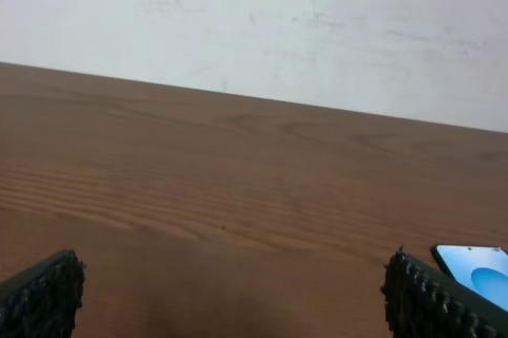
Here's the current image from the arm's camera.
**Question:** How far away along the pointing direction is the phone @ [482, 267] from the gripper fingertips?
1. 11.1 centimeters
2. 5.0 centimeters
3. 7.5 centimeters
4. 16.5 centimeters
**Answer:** 4

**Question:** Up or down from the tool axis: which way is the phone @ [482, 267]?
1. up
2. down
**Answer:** 2

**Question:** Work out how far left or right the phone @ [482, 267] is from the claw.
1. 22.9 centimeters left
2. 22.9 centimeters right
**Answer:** 2

